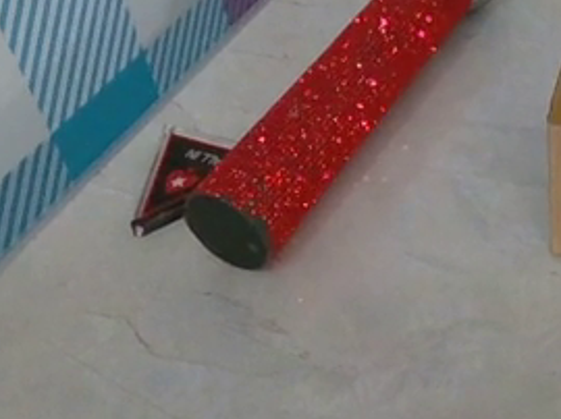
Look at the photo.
<question>I need to know if the spot at 296,63 is closer than 70 cm to the camera. Yes or no?</question>
<answer>Yes</answer>
<question>What distance separates the spot at 115,23 from the spot at 215,401? Round it.</question>
<answer>28 cm</answer>
<question>Need depth of the spot at 73,23 from the camera. Round it.</question>
<answer>45 cm</answer>
<question>How far apart are the spot at 296,63 and the spot at 73,23 in real space, point to point? Round it.</question>
<answer>13 cm</answer>
<question>What distance is the spot at 252,243 from the camera at? Round it.</question>
<answer>30 cm</answer>
<question>I'm trying to figure out if the spot at 115,23 or the spot at 215,401 is closer to the camera. Which?</question>
<answer>The spot at 215,401</answer>
